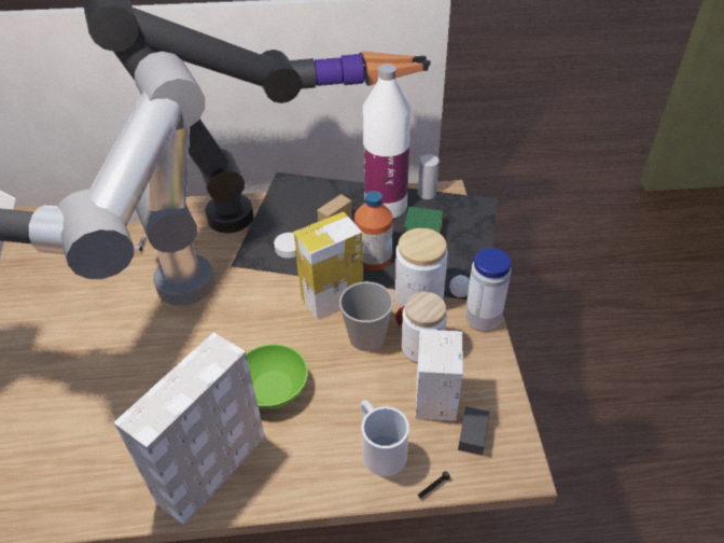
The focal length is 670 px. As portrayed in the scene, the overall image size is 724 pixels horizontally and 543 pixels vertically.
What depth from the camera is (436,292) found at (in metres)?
1.157

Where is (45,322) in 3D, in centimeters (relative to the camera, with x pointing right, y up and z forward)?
(-55.3, -9.0, 119.6)

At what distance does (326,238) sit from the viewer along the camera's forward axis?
109.3 cm

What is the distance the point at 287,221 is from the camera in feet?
4.504

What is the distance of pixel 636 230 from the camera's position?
2.237 metres

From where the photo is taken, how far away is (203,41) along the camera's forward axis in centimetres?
112.3

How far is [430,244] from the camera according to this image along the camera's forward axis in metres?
1.121

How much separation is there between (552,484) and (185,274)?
69.6 cm

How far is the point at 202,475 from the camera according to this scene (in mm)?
914

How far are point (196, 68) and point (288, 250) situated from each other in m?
0.570

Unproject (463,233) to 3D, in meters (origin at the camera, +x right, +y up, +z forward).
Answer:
(0.204, 0.076, 1.339)

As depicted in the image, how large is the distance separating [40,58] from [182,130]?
0.736 metres

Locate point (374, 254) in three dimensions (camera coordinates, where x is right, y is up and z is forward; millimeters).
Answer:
(23, 31, 1242)

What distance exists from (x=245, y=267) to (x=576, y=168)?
1.616 m

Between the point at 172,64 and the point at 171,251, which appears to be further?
the point at 171,251

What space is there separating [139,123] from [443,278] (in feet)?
1.771

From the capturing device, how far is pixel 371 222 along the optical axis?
3.918 feet

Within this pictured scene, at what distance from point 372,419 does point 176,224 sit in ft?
1.463

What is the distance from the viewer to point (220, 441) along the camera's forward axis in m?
0.917

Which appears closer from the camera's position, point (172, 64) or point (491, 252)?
point (172, 64)
